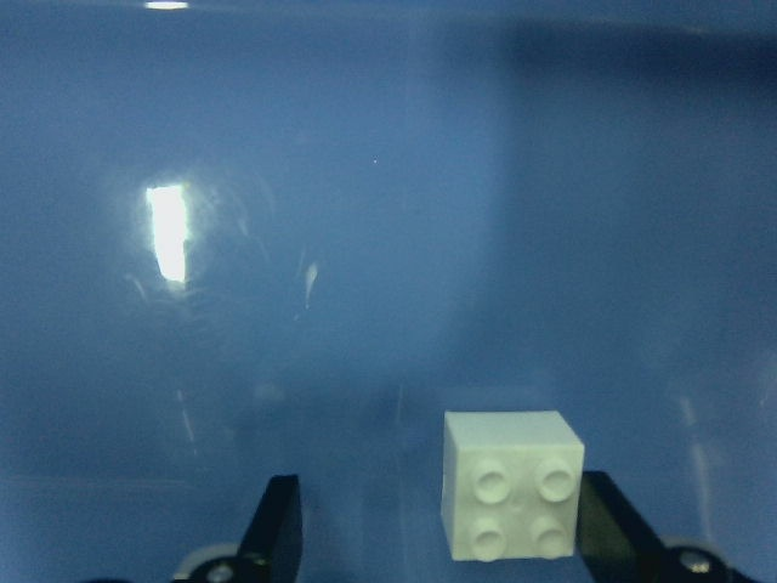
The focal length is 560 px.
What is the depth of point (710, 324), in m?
0.156
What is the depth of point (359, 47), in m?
0.133
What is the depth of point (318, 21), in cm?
13.1
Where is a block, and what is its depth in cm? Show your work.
Position in the image: (511, 464)
Edges: (512, 412), (512, 558)
Apparent span = 558 - 412 = 146 px
Physical span ≈ 3.6 cm
Depth = focal length · physical span / apparent span = 560 · 3.6 / 146 = 13.8 cm
